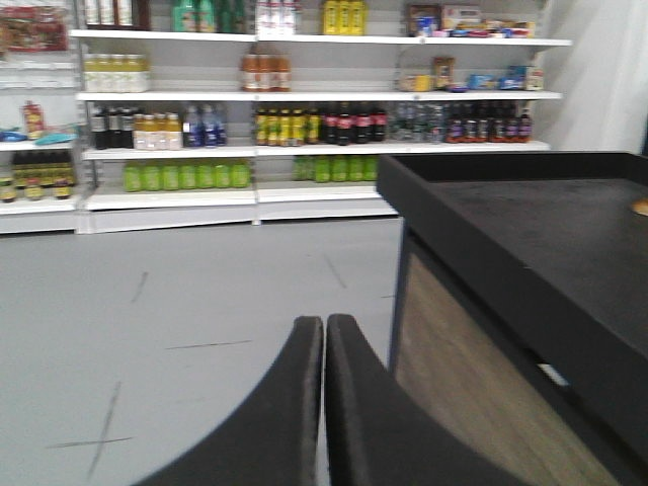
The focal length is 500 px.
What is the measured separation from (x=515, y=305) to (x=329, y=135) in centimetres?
234.8

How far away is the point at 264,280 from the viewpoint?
87.34 inches

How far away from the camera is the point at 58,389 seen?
1526 millimetres

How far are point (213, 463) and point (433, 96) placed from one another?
9.690ft

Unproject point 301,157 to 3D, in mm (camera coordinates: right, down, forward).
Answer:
(-125, -430, 3071)

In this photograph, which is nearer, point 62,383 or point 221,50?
point 62,383

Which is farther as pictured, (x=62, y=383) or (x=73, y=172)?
(x=73, y=172)

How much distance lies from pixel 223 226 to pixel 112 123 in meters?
0.793

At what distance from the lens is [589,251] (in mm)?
874

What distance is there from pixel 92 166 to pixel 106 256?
2.570ft

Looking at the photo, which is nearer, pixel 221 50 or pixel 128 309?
pixel 128 309

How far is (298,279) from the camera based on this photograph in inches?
87.66

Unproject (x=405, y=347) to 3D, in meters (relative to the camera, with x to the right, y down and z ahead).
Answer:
(0.216, 0.311, 1.292)

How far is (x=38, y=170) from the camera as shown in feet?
9.174

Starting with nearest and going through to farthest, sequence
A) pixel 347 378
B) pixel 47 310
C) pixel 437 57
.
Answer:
pixel 347 378, pixel 47 310, pixel 437 57

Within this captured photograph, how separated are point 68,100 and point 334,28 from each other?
152.4 cm

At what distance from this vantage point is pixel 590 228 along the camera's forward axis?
0.983m

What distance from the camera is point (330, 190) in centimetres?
296.5

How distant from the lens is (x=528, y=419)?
77.7 centimetres

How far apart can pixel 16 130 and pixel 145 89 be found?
78.9 centimetres

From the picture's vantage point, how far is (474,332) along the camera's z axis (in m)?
0.933

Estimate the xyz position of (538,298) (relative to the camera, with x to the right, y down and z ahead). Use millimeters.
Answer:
(273, 89, 634)

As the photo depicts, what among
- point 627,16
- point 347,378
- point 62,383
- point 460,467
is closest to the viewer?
point 460,467
